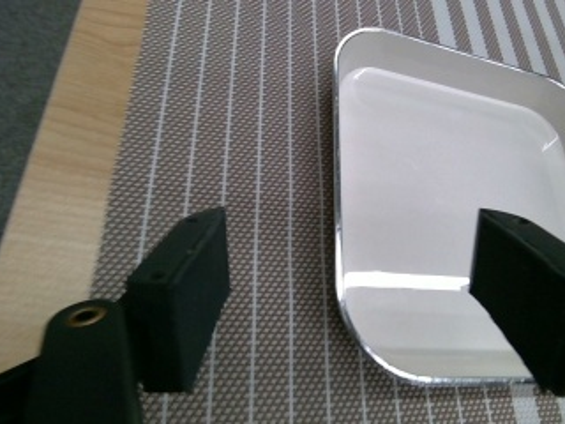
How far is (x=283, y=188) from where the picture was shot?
0.496 ft

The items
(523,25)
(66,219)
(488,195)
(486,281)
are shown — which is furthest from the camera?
(523,25)

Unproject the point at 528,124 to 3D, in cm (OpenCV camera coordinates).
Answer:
(13.8, -4.9, 20.2)

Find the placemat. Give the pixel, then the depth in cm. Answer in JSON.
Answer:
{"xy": [235, 133], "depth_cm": 15.6}

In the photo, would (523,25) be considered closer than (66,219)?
No

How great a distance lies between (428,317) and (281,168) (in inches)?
3.23

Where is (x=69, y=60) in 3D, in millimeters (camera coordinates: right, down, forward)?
(-80, -57, 152)

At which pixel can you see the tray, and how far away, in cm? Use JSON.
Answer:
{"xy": [458, 159], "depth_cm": 17.9}

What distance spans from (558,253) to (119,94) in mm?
151

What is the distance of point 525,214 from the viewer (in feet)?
0.58

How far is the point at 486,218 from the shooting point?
89 mm

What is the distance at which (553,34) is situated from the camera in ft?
0.80

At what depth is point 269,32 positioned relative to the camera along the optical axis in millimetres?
180

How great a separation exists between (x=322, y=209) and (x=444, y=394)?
8.2 centimetres

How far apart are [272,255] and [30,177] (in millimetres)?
84

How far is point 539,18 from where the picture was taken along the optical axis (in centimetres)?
24.7

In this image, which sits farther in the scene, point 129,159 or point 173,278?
point 129,159

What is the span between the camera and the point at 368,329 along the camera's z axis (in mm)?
138

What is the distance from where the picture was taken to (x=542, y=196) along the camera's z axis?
0.602ft
